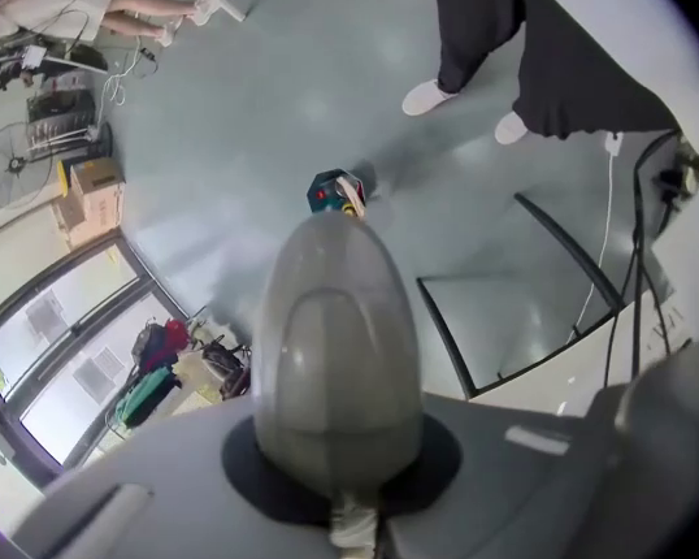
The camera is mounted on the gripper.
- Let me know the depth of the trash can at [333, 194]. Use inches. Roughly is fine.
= 30
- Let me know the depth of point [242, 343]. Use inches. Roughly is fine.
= 76
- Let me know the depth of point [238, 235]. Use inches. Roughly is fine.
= 46
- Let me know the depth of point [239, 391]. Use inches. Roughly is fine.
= 64
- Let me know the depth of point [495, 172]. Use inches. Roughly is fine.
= 29
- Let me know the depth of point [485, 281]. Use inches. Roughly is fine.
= 40
